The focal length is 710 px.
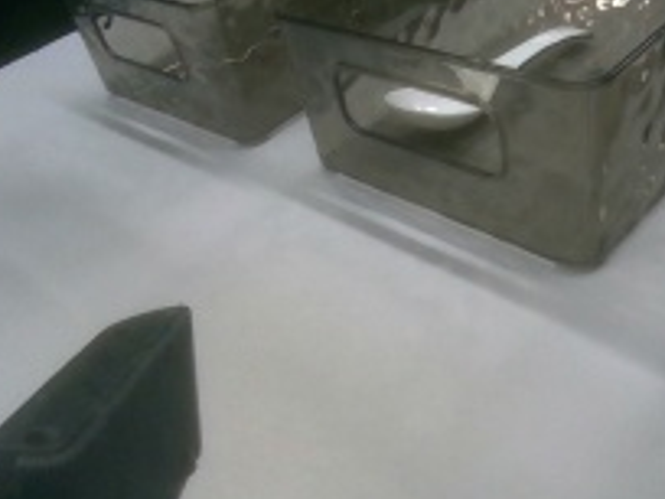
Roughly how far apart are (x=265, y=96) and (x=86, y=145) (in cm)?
11.8

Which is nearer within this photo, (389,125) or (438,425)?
(438,425)

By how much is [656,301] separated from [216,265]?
0.176 m

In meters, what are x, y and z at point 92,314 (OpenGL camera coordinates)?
(-0.099, -0.028, -0.302)

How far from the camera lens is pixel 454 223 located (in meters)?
0.294

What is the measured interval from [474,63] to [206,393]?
14.5 cm

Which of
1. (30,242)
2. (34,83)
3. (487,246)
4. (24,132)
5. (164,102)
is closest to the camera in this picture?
(487,246)

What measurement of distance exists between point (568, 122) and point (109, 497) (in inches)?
7.42

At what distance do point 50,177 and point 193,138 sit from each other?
0.080 meters

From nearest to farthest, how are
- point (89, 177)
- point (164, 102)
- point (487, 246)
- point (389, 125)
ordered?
point (487, 246) → point (389, 125) → point (89, 177) → point (164, 102)

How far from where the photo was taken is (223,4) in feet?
1.103

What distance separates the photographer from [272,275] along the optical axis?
29.4cm

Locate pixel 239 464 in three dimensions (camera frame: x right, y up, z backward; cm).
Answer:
(-2.9, -6.9, -22.5)

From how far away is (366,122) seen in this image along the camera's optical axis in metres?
0.308

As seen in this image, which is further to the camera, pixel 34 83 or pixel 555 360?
pixel 34 83

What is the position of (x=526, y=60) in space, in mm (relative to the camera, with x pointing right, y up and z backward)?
(97, 94, -353)

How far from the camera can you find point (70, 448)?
65 millimetres

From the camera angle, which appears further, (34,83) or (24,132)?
(34,83)

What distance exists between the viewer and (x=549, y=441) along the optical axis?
205 mm

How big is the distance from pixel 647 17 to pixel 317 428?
0.307 m

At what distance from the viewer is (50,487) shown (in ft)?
0.208

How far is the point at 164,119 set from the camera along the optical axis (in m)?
0.425

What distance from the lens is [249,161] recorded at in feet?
1.206
